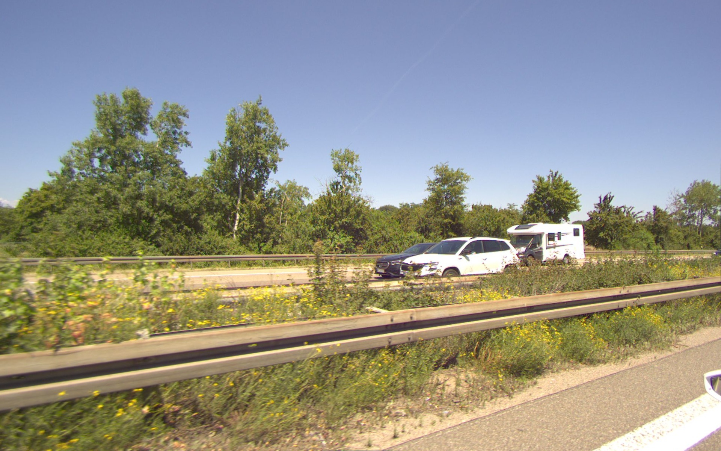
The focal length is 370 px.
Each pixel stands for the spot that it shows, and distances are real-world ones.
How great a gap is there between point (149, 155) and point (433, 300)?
77.2 ft

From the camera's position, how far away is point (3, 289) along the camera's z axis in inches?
95.6

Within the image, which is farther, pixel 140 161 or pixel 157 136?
pixel 157 136

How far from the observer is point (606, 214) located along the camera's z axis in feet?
156

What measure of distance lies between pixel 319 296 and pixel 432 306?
1.28 m

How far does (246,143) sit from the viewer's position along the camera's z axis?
2467 centimetres

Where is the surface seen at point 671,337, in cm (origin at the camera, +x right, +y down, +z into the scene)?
(454, 154, 544)

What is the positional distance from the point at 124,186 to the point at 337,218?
43.9ft

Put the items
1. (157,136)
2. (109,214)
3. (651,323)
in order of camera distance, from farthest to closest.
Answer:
(157,136), (109,214), (651,323)

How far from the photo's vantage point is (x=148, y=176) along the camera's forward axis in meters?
22.4

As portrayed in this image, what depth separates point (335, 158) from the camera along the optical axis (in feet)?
98.0

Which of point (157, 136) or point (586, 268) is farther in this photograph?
point (157, 136)

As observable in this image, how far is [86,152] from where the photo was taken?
846 inches

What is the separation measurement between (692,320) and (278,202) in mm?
23834

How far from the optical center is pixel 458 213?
112 feet

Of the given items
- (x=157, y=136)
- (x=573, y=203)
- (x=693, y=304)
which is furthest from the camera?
(x=573, y=203)

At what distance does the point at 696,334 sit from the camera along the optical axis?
565 cm

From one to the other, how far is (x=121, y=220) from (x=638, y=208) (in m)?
60.1

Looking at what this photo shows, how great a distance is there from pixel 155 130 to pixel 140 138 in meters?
2.60

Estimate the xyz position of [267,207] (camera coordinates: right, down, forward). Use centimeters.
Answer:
(-677, -143, 2629)

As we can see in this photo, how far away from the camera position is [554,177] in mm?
42061

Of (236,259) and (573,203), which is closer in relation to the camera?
(236,259)

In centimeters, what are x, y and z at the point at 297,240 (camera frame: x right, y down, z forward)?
(-480, 85, 2685)
